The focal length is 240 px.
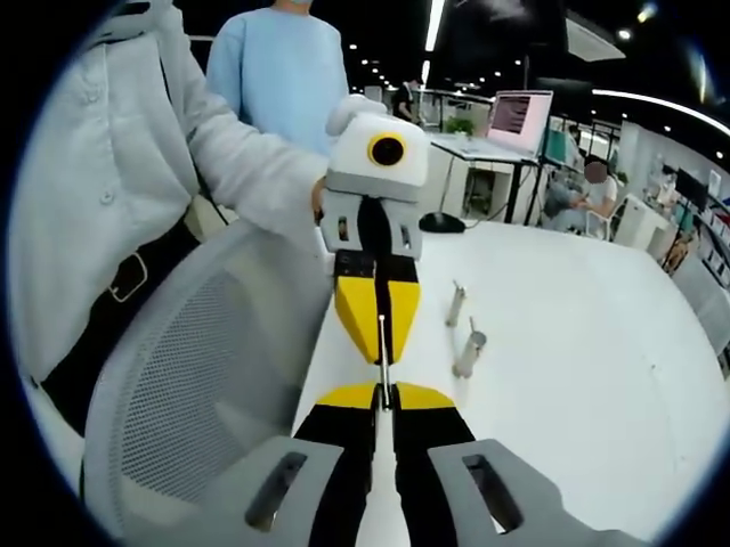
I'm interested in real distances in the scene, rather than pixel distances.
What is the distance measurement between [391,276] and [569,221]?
2147mm

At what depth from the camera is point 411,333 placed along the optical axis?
1.006 feet

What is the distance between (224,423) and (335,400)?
0.194 meters

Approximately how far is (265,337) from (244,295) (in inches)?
2.13

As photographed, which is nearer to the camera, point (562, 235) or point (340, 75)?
point (340, 75)

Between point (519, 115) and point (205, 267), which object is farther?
point (519, 115)

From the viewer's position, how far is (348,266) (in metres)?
0.139

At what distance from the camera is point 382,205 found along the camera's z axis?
186 millimetres

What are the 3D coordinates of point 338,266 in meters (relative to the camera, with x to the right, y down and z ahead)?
(-0.023, -0.006, 0.138)

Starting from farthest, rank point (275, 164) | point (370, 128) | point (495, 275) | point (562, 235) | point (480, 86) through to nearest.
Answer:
point (480, 86)
point (562, 235)
point (495, 275)
point (275, 164)
point (370, 128)

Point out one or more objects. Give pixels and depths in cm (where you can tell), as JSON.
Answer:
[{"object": "thin cotter pin", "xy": [383, 354], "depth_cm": 12.0}, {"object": "mesh chair", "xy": [188, 377]}]

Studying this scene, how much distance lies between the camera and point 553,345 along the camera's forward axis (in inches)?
10.70

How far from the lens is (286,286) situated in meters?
0.294

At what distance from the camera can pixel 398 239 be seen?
16.7 centimetres

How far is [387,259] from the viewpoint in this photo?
156 mm

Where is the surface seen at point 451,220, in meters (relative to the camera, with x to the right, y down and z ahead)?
(0.167, -0.130, 0.524)

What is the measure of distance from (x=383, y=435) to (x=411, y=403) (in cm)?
15.4

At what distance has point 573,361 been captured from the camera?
245mm
